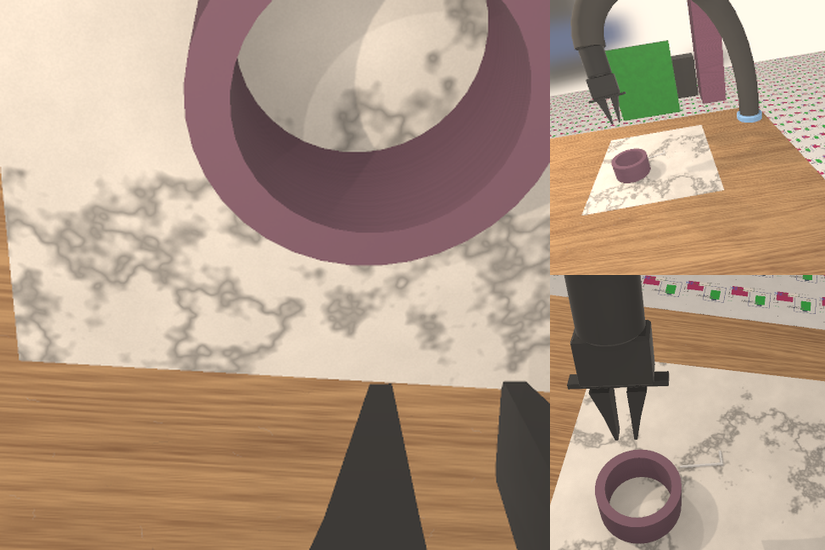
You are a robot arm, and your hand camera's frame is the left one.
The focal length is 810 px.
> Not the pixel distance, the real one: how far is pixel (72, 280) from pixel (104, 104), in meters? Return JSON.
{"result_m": 0.070}
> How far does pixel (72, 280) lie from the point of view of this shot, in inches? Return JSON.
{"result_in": 11.5}
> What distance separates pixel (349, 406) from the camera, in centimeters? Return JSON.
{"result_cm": 33.4}
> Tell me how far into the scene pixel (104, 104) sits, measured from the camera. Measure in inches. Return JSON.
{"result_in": 10.0}
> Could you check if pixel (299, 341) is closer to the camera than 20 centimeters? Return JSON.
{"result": false}
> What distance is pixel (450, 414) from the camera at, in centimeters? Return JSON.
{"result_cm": 33.8}
